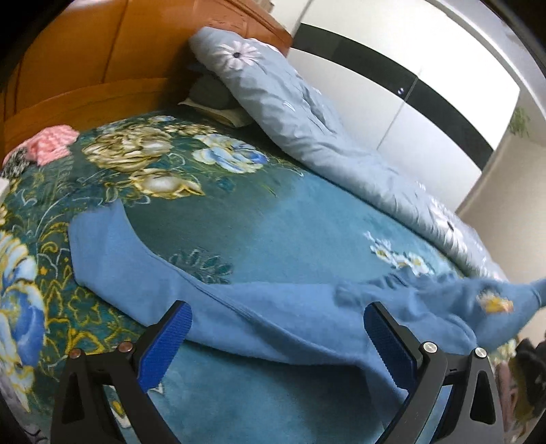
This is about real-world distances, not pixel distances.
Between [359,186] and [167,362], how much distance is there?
57.3 centimetres

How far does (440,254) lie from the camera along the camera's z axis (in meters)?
0.53

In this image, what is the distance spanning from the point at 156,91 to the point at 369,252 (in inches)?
29.39

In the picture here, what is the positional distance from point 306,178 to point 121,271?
453 mm

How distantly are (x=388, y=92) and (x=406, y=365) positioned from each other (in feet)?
6.19

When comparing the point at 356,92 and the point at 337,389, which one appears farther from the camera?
the point at 356,92

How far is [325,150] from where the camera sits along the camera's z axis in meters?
0.53

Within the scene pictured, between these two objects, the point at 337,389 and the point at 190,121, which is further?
the point at 190,121

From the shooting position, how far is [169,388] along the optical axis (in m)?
0.12

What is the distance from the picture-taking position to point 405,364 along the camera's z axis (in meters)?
0.06

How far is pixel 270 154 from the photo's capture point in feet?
1.76

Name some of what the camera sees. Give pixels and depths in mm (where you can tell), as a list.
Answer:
- teal floral blanket [205, 222]: 271 mm
- wooden headboard [85, 68]
- blue fleece garment [137, 260]: 170 mm
- white wardrobe [427, 102]: 1105 mm
- small yellow flower motif [495, 302]
- light blue quilt [307, 113]

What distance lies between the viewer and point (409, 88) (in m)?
1.10

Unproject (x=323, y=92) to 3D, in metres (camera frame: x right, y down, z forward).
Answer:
(0.389, -1.208, 1.370)

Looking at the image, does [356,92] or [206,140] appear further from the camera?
[356,92]

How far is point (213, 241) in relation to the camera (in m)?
0.25

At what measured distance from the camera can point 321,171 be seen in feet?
1.76

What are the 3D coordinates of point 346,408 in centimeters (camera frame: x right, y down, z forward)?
(6.9, 16.5, 14.8)
